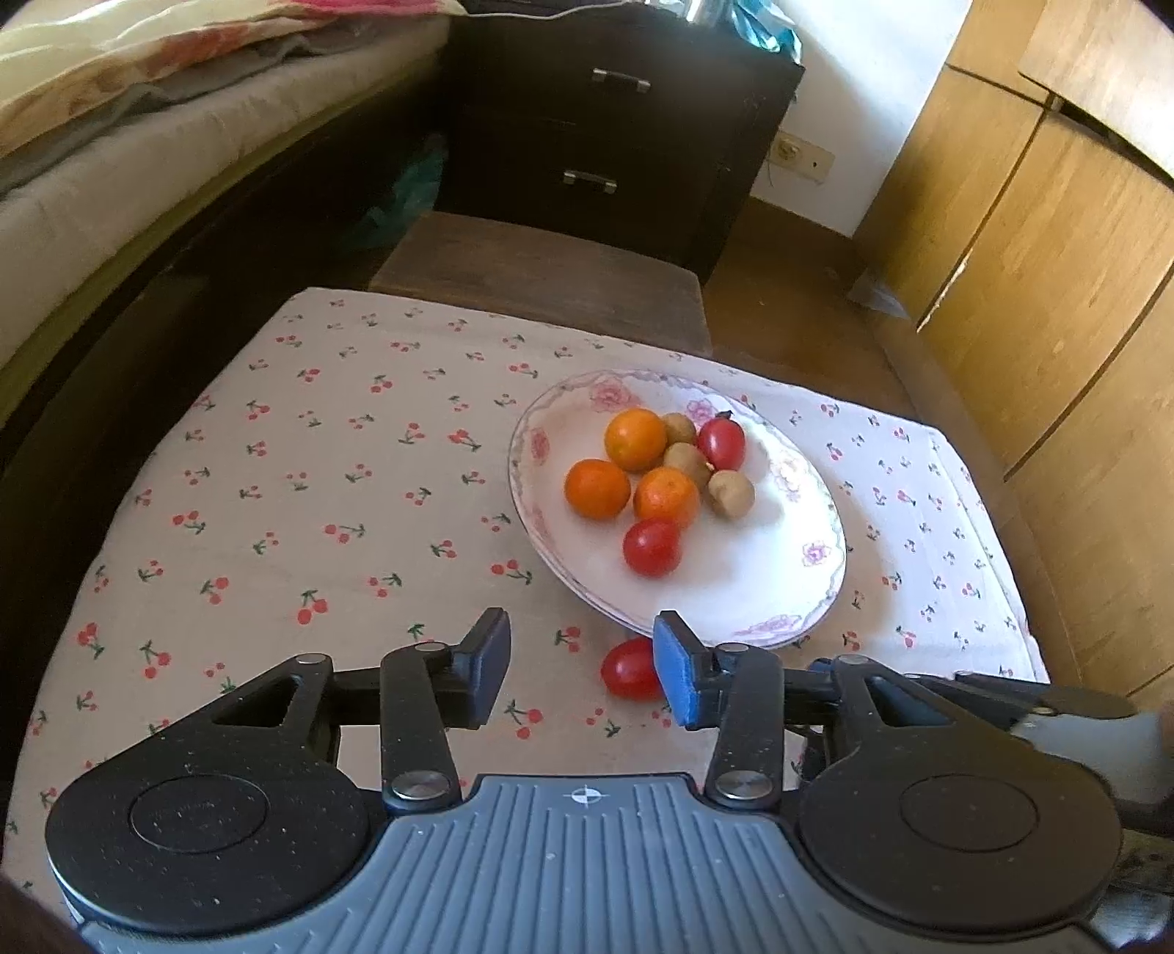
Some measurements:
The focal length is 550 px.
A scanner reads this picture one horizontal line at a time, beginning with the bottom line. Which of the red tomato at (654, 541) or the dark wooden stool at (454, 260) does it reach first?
the red tomato
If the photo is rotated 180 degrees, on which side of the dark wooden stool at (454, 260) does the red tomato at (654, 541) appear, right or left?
left
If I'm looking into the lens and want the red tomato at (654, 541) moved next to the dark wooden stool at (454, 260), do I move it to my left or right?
right
